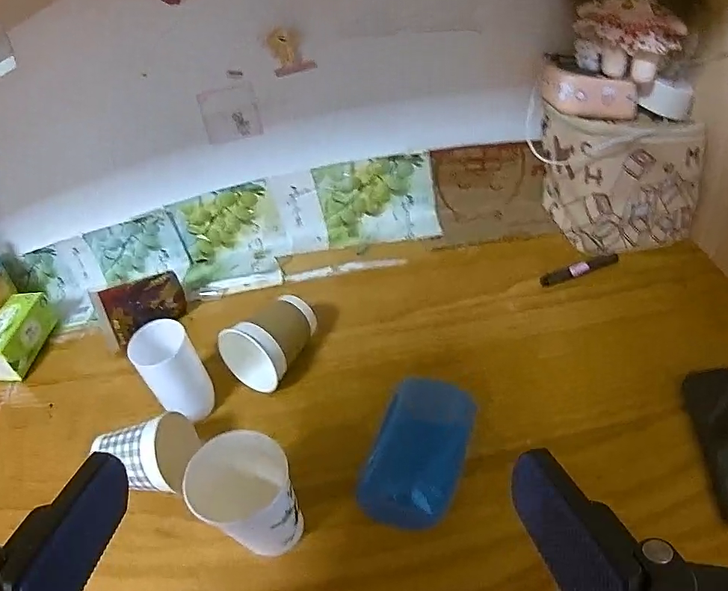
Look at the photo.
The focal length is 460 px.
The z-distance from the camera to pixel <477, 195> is 0.63 meters.
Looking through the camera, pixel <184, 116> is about 0.53 meters away.
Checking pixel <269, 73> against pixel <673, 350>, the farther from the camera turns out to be pixel <269, 73>.
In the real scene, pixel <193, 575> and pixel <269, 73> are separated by 0.54 meters, point to point.
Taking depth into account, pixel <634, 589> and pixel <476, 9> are 0.58 meters apart.
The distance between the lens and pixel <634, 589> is 0.06 meters.
